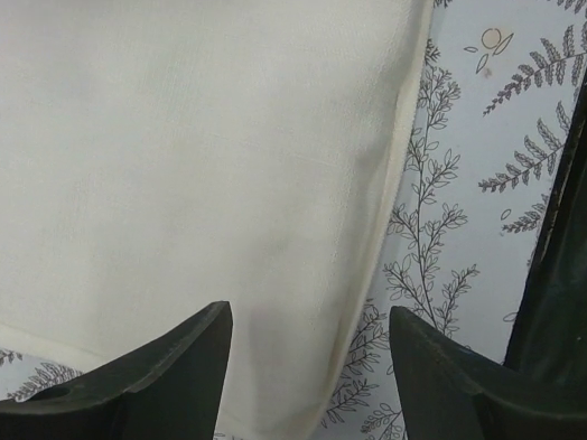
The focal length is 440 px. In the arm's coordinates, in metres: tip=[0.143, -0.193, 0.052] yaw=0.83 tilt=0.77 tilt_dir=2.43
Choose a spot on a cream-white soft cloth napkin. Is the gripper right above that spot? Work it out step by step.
Cream-white soft cloth napkin: at (178, 151)
Going straight down, the gripper lands at: (311, 299)
Offset right in the image: about -0.054 m
Offset up in the image: about 0.059 m
Image right, in the arm's axes = (cos(yaw), sin(yaw)) = (cos(0.83), sin(0.83)) = (0.675, 0.738)
Image up, in the arm's axes = (-sin(yaw), cos(yaw)) = (-0.738, 0.675)
Move = offset right * image right + offset up * image up = -0.054 * (0.675, 0.738) + 0.059 * (-0.738, 0.675) = (-0.080, 0.000) m
New position = tip + move = (0.143, -0.193) + (-0.080, 0.000) = (0.063, -0.193) m
Distance to move = sqrt((-0.080)^2 + 0.000^2) = 0.080 m
Lined up (within 0.02 m)? 0.080 >= 0.02, so no
